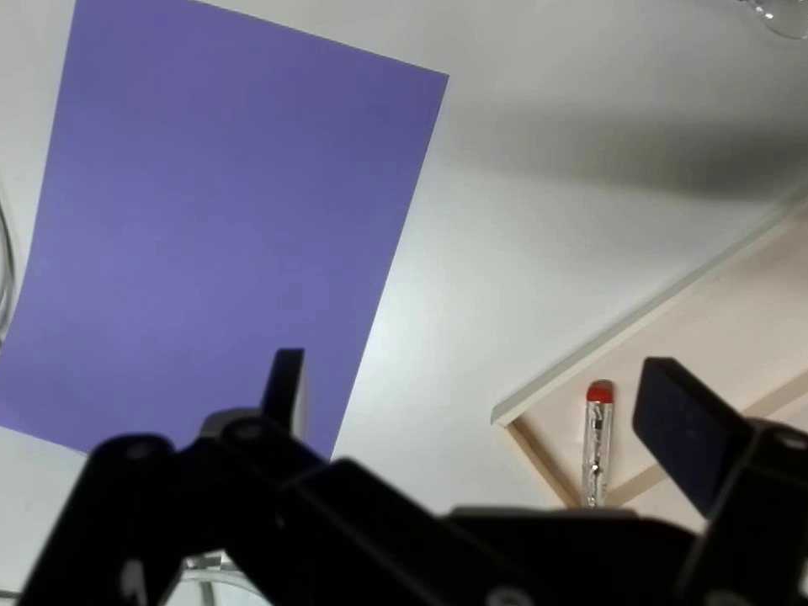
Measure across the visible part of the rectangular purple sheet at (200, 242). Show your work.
Real size ≈ 25.7 cm
Endpoints: (41, 199), (381, 292)
Size in the image = √((381 - 41)² + (292 - 199)²) = 352 px
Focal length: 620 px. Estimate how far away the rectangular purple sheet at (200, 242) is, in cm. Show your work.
Depth = focal length × real size / size in the image = 620 × 25.7 / 352 = 45.3 cm
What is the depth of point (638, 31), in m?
0.359
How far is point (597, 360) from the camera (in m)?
0.391
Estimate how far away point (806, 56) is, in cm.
34.6
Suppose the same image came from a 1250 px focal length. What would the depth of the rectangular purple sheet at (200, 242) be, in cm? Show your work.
Depth = focal length × real size / size in the image = 1250 × 25.7 / 352 = 91.3 cm
